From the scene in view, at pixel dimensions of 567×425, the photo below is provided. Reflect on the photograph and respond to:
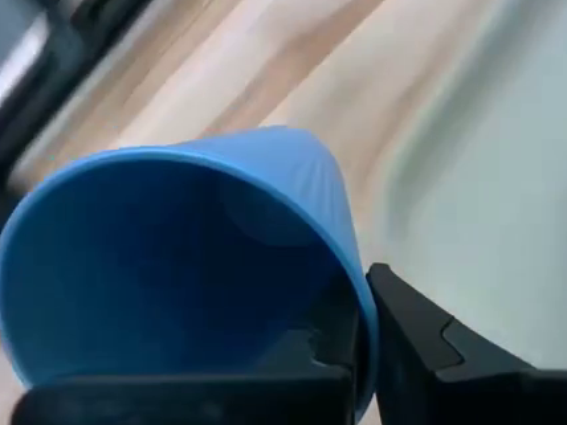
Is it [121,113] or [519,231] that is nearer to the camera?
[519,231]

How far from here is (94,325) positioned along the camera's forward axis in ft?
0.371

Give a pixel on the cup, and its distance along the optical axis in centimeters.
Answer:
[171, 261], 14.3 centimeters

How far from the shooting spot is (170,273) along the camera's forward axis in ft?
0.462

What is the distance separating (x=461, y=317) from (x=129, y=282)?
0.184 m

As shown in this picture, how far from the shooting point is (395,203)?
0.226 metres

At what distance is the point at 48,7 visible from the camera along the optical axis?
243mm

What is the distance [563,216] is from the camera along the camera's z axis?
209 millimetres

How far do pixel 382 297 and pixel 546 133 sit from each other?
0.575 feet

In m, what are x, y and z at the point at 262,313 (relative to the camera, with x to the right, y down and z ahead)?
(-0.007, 0.035, 0.149)

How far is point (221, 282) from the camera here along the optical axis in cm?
15.5

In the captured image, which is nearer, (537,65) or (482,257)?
(537,65)

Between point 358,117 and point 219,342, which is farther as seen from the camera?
point 358,117

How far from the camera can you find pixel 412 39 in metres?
0.208

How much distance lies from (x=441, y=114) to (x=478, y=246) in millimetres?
74

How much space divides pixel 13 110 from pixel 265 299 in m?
0.207

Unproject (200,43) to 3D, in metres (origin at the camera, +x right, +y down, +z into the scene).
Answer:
(-0.043, -0.090, 0.234)

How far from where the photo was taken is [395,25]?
0.209 metres
